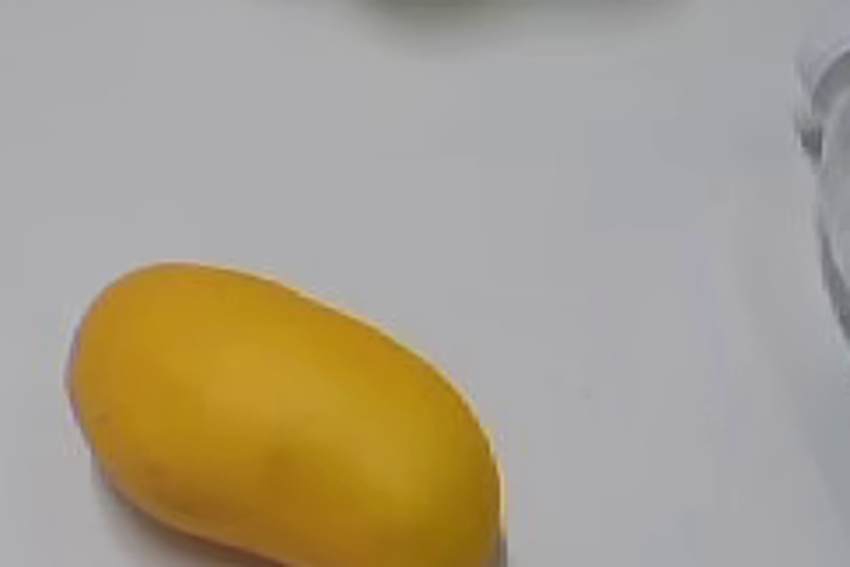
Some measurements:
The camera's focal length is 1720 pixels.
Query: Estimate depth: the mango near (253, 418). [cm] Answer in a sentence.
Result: The mango near (253, 418) appears at a camera distance of 39.2 centimetres.
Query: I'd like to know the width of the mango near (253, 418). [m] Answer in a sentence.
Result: A grasp on the mango near (253, 418) requires a jaw opening of about 0.061 metres.
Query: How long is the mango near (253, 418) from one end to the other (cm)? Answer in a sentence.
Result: End to end, the mango near (253, 418) spans about 11.2 centimetres.
